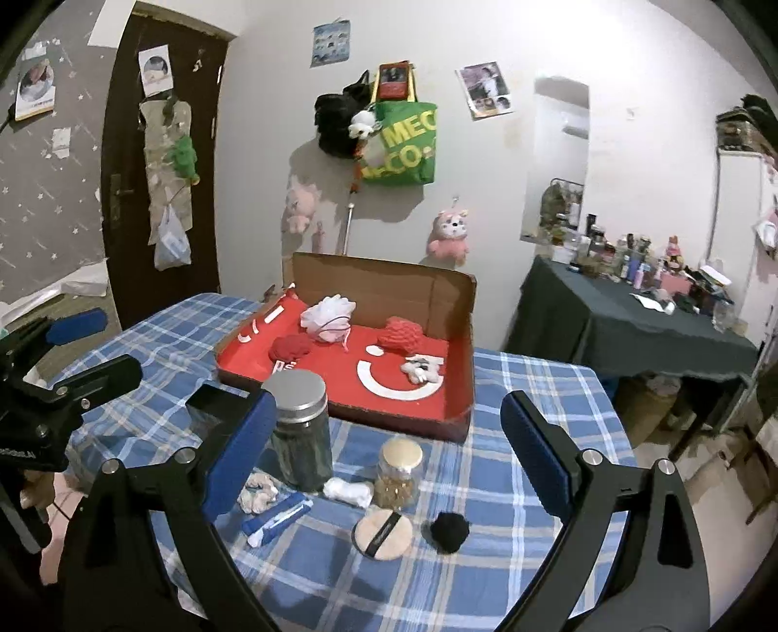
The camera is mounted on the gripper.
### Now find how far the dark jar at pixel (302, 430) is from the cluttered dresser at pixel (632, 336). Give it in cm. Number only.
93.6

### Looking at the picture, what's the actual width of the white puff, in cm? Number only.
8.9

### Which is the more faraway one, the white puff or the cluttered dresser?
cluttered dresser

### how far away is the dark jar from the camera in this shot
Give it in cm. Number only.
22.6

